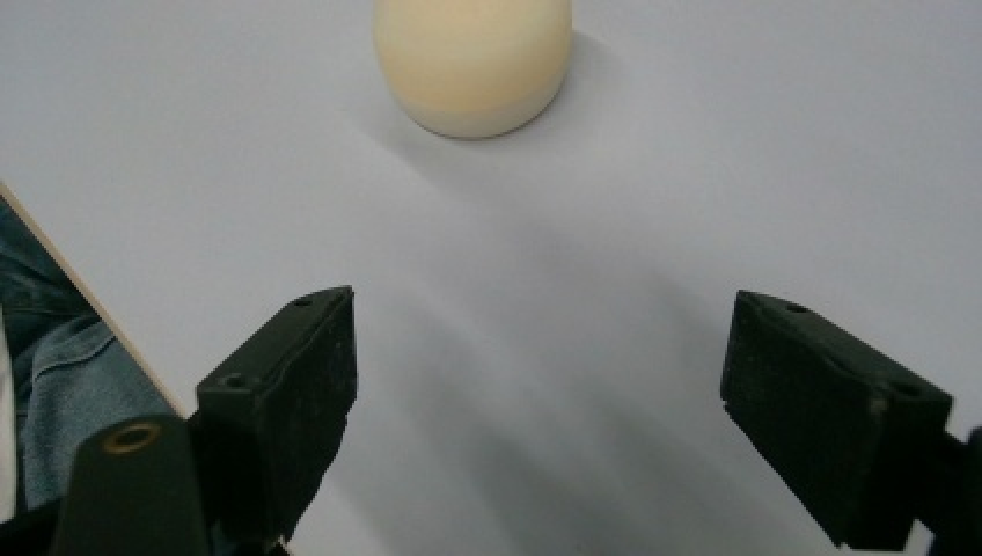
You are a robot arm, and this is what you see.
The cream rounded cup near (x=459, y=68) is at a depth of 15 cm.
